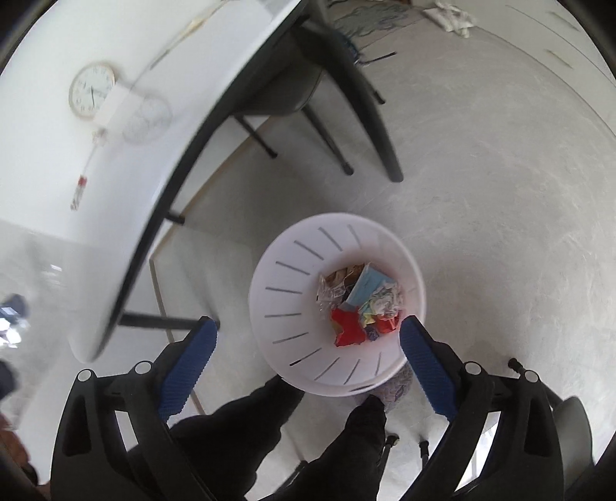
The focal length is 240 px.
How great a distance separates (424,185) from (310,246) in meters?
0.603

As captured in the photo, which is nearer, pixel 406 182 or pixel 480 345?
pixel 480 345

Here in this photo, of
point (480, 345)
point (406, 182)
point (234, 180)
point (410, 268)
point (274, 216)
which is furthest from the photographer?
point (234, 180)

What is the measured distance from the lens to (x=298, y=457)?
0.758m

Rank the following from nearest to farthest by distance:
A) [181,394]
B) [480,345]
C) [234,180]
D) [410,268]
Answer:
1. [181,394]
2. [410,268]
3. [480,345]
4. [234,180]

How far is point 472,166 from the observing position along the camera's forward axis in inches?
26.51

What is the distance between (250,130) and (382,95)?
64.1 centimetres

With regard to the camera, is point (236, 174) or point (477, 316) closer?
point (477, 316)

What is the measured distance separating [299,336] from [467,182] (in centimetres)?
75.9

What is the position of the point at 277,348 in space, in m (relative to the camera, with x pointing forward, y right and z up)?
(0.349, -0.047, -0.149)

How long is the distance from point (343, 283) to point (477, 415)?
1.416ft

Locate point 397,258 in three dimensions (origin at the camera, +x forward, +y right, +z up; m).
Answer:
(0.305, 0.122, -0.006)

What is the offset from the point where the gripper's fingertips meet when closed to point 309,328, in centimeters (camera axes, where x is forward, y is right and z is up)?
(30.7, 0.3, -10.6)

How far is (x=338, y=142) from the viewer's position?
94.2cm

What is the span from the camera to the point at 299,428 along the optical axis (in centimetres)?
78.6

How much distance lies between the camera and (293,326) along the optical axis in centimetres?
40.6

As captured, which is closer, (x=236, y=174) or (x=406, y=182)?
(x=406, y=182)

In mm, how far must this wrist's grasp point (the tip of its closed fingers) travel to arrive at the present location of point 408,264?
183

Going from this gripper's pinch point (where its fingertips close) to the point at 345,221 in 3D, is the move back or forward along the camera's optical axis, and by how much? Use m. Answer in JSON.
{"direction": "forward", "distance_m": 0.182}

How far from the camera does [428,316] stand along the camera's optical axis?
2.201ft

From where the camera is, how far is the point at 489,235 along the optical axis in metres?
0.619

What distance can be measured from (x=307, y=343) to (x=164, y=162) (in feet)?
1.199

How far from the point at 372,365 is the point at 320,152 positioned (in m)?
0.896

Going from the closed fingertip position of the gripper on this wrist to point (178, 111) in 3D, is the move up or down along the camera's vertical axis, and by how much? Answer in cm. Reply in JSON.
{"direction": "up", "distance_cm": 15.9}

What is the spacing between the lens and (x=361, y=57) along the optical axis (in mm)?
991

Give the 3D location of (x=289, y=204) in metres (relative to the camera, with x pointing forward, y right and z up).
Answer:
(0.993, -0.075, 0.209)

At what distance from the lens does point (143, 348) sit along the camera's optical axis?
1.100 m
